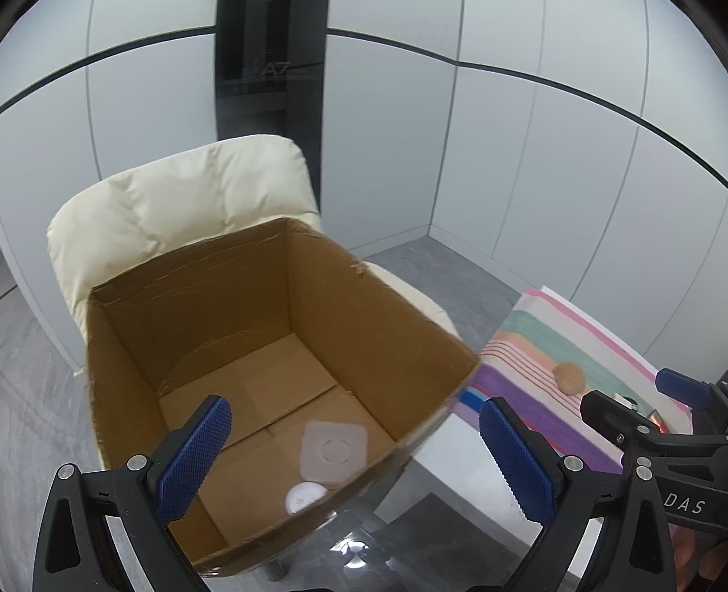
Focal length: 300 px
camera-to-point (415, 101) distance: 1101 mm.
point (168, 317) camera range: 323 mm.
point (350, 65) camera depth: 828 mm.
